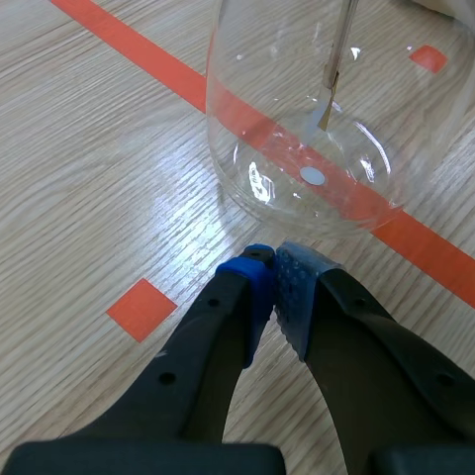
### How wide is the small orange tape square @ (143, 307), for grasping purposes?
~20 millimeters

